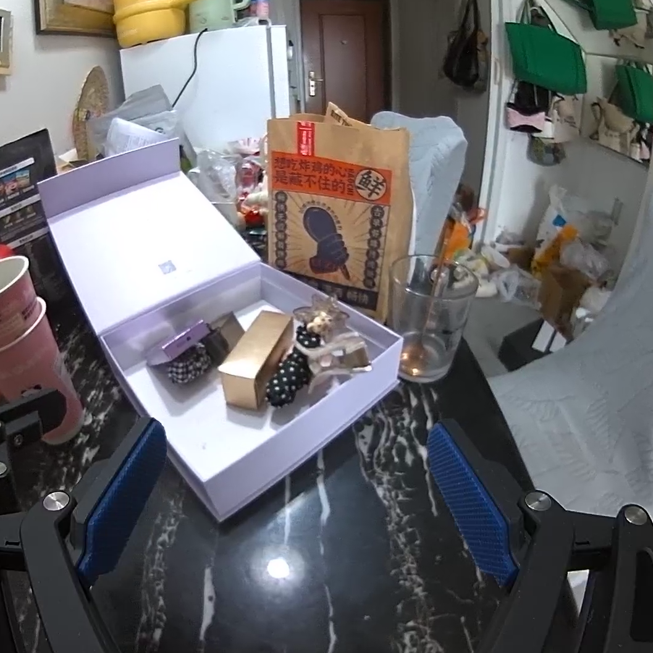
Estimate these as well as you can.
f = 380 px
Would moving the pink paper cup at x=32, y=361 left or right bring it to the horizontal centre of the image?
Answer: right
Robot gripper fingers open to 0.09m: is the gold carton at x=251, y=363 too wide to fit between them? Reply YES or NO.
Answer: NO
which way does the gold carton at x=251, y=363 need to move to get to the pink paper cup at x=32, y=361? left or right?
Answer: left
